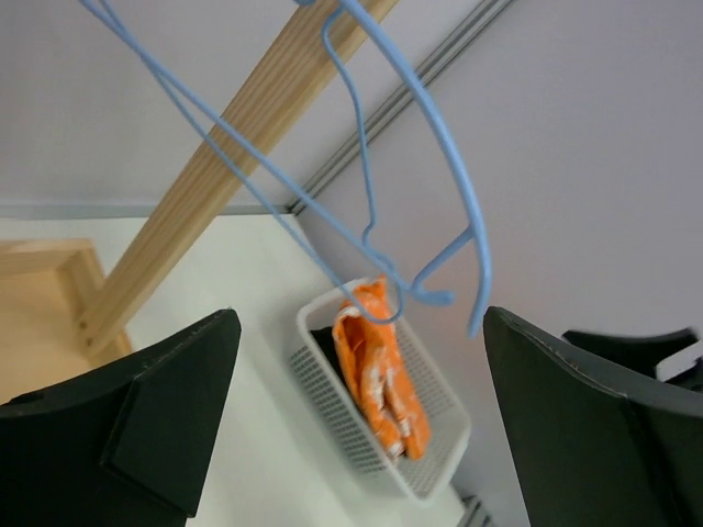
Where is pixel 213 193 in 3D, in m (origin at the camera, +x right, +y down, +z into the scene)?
(-0.115, -0.056, 0.344)

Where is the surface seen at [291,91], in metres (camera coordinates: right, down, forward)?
(-0.044, -0.116, 0.287)

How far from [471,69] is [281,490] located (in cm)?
74.8

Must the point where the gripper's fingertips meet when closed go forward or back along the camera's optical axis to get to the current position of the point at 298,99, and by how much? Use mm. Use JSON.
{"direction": "forward", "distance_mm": 143}

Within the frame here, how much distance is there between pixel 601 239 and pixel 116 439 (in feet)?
2.440

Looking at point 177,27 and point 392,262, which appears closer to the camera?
point 177,27

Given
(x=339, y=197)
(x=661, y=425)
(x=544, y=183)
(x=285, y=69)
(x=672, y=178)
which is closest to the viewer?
(x=661, y=425)

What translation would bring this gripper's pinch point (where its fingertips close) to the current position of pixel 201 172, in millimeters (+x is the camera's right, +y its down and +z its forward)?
(-126, -93, 195)

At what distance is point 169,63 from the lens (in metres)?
0.506

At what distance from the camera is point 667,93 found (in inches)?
24.03

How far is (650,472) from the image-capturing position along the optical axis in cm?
6.3

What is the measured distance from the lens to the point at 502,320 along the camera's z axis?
0.133m

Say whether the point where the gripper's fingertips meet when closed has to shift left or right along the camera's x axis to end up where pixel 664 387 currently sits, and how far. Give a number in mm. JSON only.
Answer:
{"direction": "right", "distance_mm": 60}

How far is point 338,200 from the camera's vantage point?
961mm

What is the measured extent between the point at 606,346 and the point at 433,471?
0.378m

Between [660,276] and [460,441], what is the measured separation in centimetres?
42.0

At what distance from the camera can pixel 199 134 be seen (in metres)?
0.625

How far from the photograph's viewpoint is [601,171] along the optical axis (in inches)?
26.28

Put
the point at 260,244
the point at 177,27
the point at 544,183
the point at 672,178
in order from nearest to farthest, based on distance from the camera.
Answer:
1. the point at 177,27
2. the point at 672,178
3. the point at 544,183
4. the point at 260,244

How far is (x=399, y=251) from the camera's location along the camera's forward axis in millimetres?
890

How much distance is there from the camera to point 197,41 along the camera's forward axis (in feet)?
1.643

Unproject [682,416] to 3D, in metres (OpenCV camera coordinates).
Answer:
(0.047, 0.022, 0.062)

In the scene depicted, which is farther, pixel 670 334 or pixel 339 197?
pixel 339 197

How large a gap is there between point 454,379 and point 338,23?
73.0 centimetres

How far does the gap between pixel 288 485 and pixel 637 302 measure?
591 millimetres

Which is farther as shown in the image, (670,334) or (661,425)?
(670,334)

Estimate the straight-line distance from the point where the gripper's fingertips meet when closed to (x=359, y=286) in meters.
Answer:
0.642
